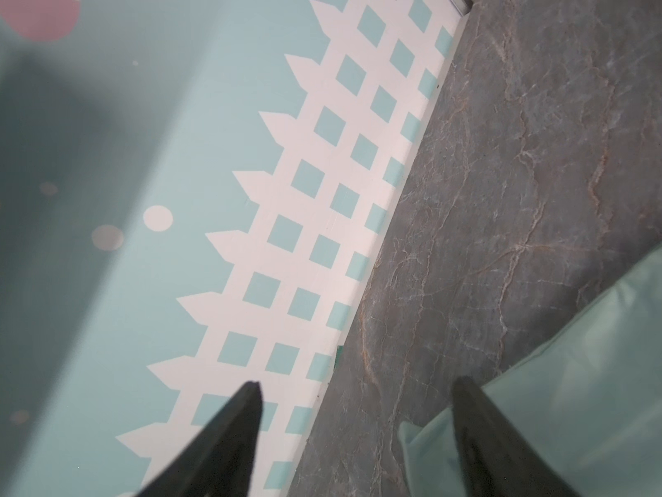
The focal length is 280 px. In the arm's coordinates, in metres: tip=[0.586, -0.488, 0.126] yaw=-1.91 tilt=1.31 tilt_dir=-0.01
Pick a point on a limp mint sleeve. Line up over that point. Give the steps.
Limp mint sleeve: pixel (618, 366)
Going straight down, the gripper lands at: (514, 428)
Error right in the image ≈ 0.056 m
Error up in the image ≈ 0.016 m
Image right, in the arm's axes = (cos(yaw), sin(yaw)) = (cos(-1.91), sin(-1.91)) = (-0.333, -0.943)
Image up, in the arm's axes = (-sin(yaw), cos(yaw)) = (0.943, -0.333)
Move = error right × image right + error up × image up = 0.056 × (-0.333, -0.943) + 0.016 × (0.943, -0.333) = (-0.004, -0.058) m
New position = tip + move = (0.586, -0.488) + (-0.004, -0.058) = (0.582, -0.546) m
Length of the move = √((-0.004)² + (-0.058)²) = 0.058 m
Lined up before the move (within 0.02 m)? 0.058 ≥ 0.02, so no
